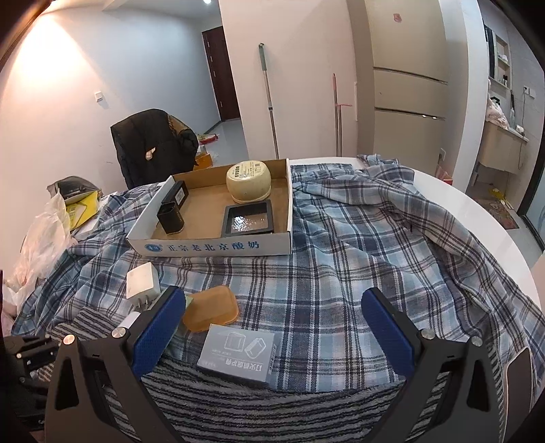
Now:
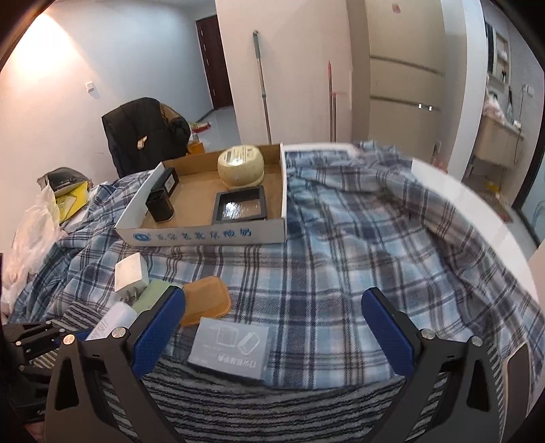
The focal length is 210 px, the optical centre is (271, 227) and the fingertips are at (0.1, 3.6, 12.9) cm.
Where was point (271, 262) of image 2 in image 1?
[277, 273]
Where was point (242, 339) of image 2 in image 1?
[249, 344]
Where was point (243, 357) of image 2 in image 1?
[249, 361]
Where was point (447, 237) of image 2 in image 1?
[447, 246]
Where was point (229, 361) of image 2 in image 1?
[237, 364]
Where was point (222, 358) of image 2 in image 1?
[230, 362]
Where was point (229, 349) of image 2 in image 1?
[237, 353]
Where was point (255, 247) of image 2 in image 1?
[262, 259]
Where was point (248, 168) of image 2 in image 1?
[256, 183]
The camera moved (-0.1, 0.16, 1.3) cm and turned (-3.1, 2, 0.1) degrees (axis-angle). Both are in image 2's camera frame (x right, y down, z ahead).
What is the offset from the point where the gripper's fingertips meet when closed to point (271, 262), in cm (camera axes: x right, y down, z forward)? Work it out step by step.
Match in image 1: (277, 273)
Lens distortion: small
Without the rotation = (277, 273) rotated by (3.1, -2, -0.1) degrees = (270, 261)
Disparity in x = 270 - 271 = -1 px, too small to triangulate
Estimated depth ≈ 22.5 cm
Right of the camera = (x - centre x) × depth / focal length = (271 - 271) × 22.5 / 210 = 0.0 cm
Down from the camera = (y - centre y) × depth / focal length = (262 - 227) × 22.5 / 210 = 3.8 cm
From the fingertips = (right, down, depth) - fingertips = (0.0, 3.8, 22.5) - (0.1, 3.6, 12.9) = (-0.1, 0.2, 9.6) cm
Would closing now pinch that exact spot? no
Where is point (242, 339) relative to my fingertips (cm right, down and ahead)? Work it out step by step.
Match in image 1: (249, 344)
Lens distortion: too large to triangulate
Estimated depth ≈ 15.3 cm
Right of the camera ≈ -2.4 cm
Down from the camera ≈ 9.1 cm
From the fingertips = (right, down, depth) - fingertips = (-2.4, 9.1, 15.3) - (0.1, 3.6, 12.9) = (-2.5, 5.5, 2.4) cm
Would closing now pinch that exact spot? no
